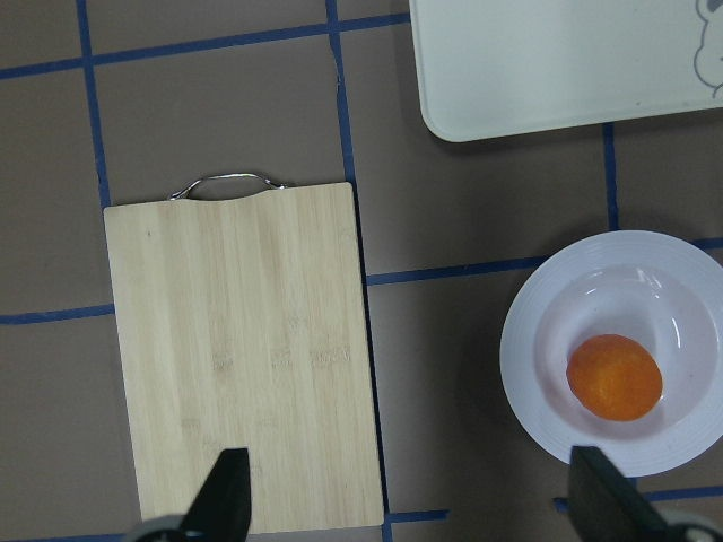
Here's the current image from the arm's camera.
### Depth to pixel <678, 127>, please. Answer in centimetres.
Somewhere near 47.9 centimetres.

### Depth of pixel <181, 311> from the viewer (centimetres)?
The depth is 50.9 centimetres.

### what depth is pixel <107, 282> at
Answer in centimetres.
Approximately 51.9 centimetres.

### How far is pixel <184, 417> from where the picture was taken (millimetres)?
Around 517 millimetres.

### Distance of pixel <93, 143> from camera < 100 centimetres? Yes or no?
Yes

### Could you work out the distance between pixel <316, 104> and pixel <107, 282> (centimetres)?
I'd say 27.0 centimetres.

